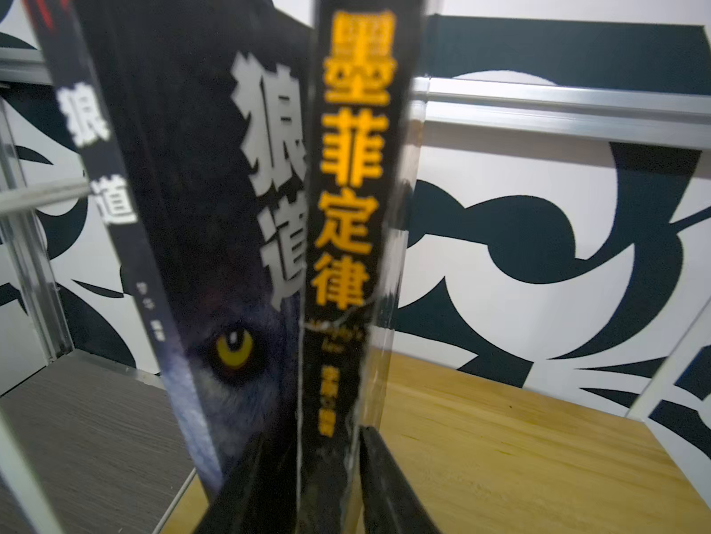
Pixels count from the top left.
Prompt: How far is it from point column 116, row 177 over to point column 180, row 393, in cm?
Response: 5.9 cm

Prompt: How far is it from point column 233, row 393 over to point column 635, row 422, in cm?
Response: 30.3 cm

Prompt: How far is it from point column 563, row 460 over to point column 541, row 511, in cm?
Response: 4.5 cm

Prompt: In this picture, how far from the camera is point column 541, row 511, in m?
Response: 0.181 m

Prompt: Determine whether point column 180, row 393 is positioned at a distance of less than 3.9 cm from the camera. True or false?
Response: False

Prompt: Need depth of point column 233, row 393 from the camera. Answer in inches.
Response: 4.0 in

